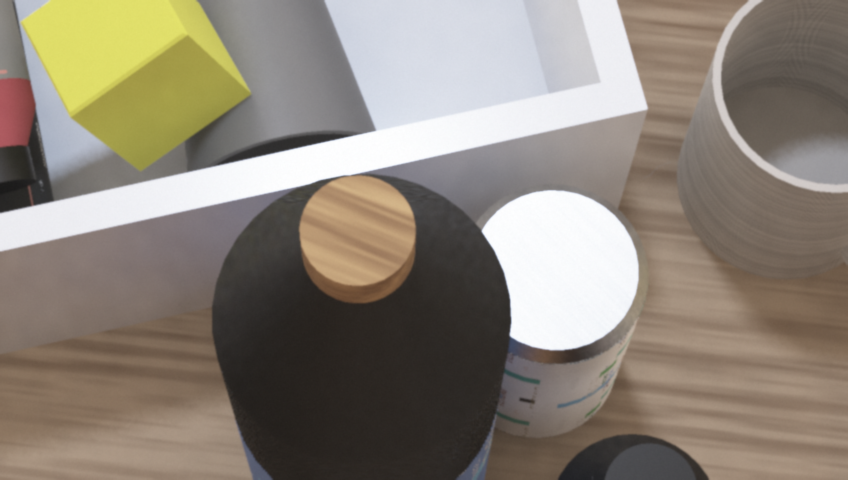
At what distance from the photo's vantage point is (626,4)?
3.030 feet

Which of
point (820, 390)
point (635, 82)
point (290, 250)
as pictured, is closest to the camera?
point (290, 250)

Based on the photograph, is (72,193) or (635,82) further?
(72,193)

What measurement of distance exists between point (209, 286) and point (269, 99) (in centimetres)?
8.2

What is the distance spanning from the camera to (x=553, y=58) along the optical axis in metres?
0.88

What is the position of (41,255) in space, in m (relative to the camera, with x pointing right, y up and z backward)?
(-0.136, -0.006, -0.774)

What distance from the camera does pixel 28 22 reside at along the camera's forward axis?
79.8 centimetres

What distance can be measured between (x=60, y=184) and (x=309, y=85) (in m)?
0.13

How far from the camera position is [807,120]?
2.965ft

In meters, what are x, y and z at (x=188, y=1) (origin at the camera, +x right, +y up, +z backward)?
(-0.089, 0.090, -0.823)

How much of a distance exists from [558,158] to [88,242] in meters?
0.17

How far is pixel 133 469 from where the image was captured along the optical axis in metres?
0.86

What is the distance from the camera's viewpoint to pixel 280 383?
0.61 m

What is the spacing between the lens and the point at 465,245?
62.3cm

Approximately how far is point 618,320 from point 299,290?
7.63 inches

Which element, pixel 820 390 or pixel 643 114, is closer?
pixel 643 114

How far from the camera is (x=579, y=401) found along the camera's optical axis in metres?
0.81
